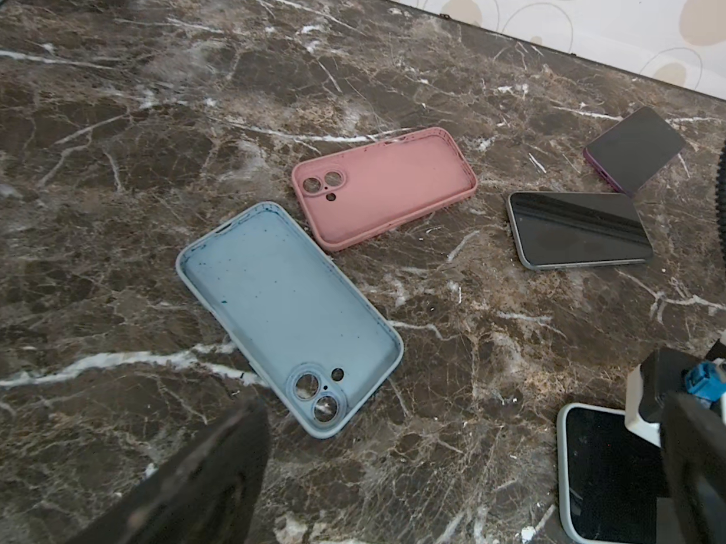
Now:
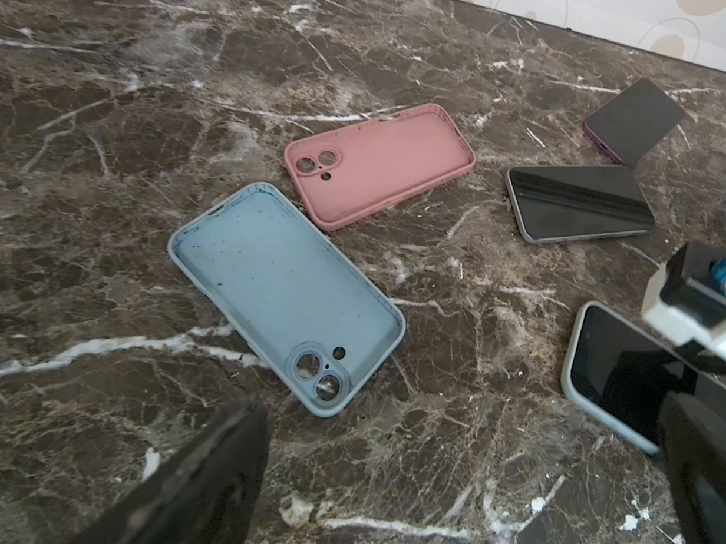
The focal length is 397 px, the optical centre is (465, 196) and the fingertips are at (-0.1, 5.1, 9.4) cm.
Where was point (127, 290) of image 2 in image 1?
[135, 305]
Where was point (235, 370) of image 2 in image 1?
[236, 388]
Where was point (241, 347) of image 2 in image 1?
[242, 365]
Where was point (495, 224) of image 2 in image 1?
[495, 248]
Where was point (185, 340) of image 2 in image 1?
[189, 356]
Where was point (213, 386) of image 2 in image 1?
[213, 403]
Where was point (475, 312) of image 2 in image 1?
[472, 337]
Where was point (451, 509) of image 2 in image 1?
[441, 535]
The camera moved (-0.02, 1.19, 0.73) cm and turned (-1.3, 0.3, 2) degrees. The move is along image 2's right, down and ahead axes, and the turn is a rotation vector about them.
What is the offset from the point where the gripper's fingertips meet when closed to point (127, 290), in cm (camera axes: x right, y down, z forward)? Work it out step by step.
In image 1: (135, 305)
Lens distortion: small
Corrected for the turn = (135, 305) rotated by (1.3, -0.3, -2) degrees = (137, 307)
Shift in y = 307 - 290 = 17 px
Pixels from centre = 307 - 196 = 111 px
Depth = (focal length * move down - pixels from centre * move ahead) / shift = (397 * 1.19 - 111 * 0.73) / 17 = (472.43 - 81.03) / 17 = 391.4 / 17 = 23.0 cm
Right of the camera ≈ -19.6 cm
Down from the camera ≈ 5.1 cm
Offset = (right, down, depth) - fingertips = (-19.6, 5.1, 23.0) - (-0.1, 5.1, 9.4) = (-19.5, 0.0, 13.6) cm
Between the fingers? no
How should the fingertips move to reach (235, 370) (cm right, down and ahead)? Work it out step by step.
In image 1: (236, 388)
Lens distortion: small
Corrected for the turn = (236, 388) rotated by (1.3, -0.3, -2) degrees = (242, 385)
Shift in y = 385 - 370 = 15 px
Pixels from centre = 385 - 196 = 189 px
Depth = (focal length * move down - pixels from centre * move ahead) / shift = (397 * 1.19 - 189 * 0.73) / 15 = (472.43 - 137.97) / 15 = 334.46 / 15 = 22.3 cm
Right of the camera ≈ -12.9 cm
Down from the camera ≈ 9.1 cm
Offset = (right, down, depth) - fingertips = (-12.9, 9.1, 22.3) - (-0.1, 5.1, 9.4) = (-12.8, 4.0, 12.9) cm
Between the fingers? no
